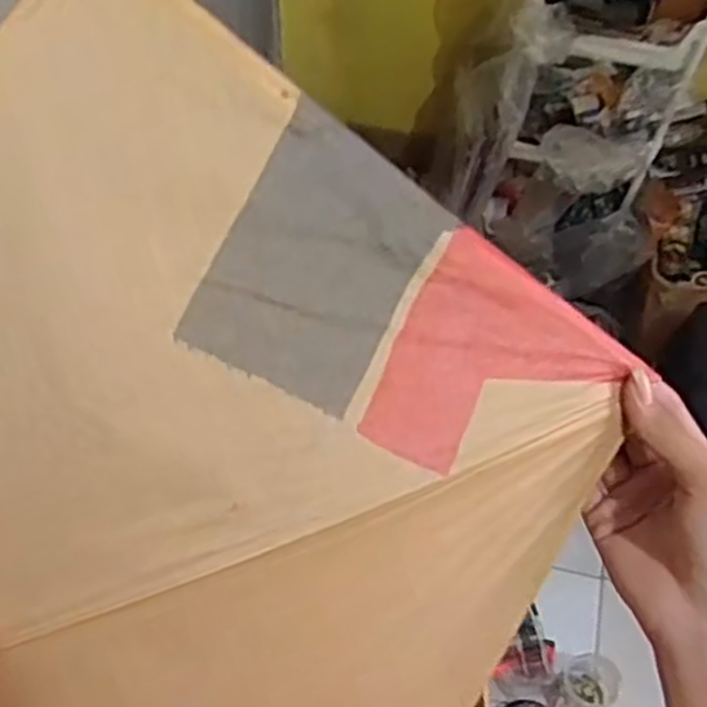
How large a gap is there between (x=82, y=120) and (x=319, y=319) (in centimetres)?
11.5

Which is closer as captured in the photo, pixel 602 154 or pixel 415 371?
pixel 415 371

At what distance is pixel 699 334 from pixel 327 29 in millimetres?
1003

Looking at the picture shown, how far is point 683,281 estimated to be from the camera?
68.78 inches

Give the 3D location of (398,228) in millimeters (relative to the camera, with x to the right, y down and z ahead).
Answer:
(17, -49, 354)

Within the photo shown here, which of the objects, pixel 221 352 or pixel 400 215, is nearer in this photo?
pixel 221 352

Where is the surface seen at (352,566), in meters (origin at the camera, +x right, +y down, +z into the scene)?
(-0.001, 0.093, 0.351)

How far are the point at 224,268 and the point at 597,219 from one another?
1.675 meters

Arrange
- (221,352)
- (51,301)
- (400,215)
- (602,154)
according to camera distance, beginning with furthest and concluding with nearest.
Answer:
(602,154) → (400,215) → (221,352) → (51,301)

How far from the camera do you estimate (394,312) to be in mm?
359

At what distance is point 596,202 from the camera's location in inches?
73.77

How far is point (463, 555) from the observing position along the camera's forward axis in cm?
38.1

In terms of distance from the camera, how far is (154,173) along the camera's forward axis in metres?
0.294

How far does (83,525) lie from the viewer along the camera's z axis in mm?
290

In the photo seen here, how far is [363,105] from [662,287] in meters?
0.786

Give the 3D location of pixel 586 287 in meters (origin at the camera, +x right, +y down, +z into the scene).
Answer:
(0.481, -0.126, 1.828)

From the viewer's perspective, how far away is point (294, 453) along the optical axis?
1.090 ft

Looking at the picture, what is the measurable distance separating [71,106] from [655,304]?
161.2cm

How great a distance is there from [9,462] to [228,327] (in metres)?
0.094

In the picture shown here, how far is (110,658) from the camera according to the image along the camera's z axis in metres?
0.303

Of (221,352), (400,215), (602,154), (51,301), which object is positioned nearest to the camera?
(51,301)

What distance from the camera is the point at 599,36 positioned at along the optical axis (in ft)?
5.019

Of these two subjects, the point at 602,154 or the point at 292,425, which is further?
the point at 602,154
